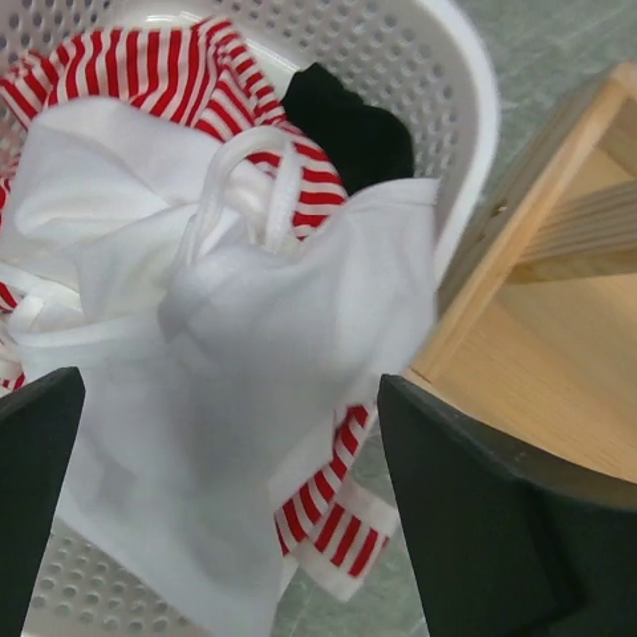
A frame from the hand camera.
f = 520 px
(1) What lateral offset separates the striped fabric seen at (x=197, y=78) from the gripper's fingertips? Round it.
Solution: left by 2cm
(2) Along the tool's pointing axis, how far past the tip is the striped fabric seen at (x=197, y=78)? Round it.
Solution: 14cm
